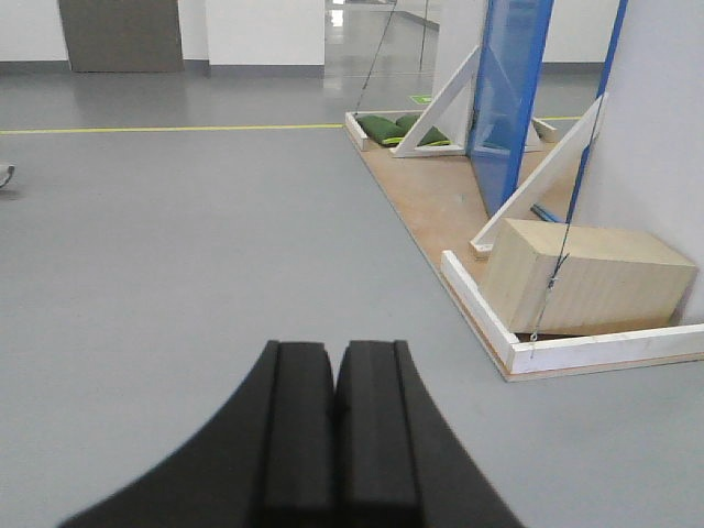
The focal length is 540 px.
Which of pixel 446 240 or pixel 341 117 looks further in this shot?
pixel 341 117

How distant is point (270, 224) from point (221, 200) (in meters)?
0.326

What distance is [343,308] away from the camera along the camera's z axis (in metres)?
1.689

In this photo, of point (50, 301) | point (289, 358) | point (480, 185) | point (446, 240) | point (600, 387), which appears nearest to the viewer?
point (289, 358)

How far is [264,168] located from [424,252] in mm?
1101

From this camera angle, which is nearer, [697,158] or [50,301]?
[697,158]

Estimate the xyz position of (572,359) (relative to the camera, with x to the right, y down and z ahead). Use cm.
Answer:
(61.2, 30.8, 141.9)

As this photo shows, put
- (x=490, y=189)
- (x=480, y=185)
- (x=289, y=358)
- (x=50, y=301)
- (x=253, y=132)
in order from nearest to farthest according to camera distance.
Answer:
(x=289, y=358), (x=50, y=301), (x=490, y=189), (x=480, y=185), (x=253, y=132)

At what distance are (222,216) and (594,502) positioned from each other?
1646mm

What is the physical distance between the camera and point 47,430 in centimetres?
123.5

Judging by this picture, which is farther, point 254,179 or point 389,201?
point 254,179

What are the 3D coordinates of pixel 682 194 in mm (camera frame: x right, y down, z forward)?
(946, -128, 1492)

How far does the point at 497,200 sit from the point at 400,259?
45.7 centimetres

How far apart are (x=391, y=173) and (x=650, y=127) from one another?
128.4 cm

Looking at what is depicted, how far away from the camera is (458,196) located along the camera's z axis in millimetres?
2458

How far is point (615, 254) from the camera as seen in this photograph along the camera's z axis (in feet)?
4.661

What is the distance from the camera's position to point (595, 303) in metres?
1.443

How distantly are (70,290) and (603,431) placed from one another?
156.9 cm

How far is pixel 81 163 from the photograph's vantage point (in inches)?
109.33

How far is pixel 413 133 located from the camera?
2857 mm

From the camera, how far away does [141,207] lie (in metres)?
2.318

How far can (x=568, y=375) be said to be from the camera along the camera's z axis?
1.433m

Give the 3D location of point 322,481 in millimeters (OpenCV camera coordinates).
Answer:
(-2, 40, 90)
